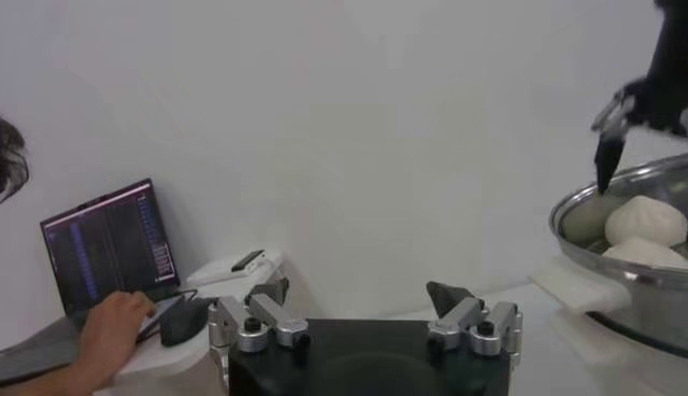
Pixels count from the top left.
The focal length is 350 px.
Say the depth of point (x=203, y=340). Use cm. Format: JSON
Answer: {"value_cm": 48.2}
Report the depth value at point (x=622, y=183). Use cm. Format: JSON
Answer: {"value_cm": 42.5}
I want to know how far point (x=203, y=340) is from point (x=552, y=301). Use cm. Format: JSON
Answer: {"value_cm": 55.9}
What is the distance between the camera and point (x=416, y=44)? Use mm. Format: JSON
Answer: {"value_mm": 622}
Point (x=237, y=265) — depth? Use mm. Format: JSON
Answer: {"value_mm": 700}
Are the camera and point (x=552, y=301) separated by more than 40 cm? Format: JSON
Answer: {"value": true}
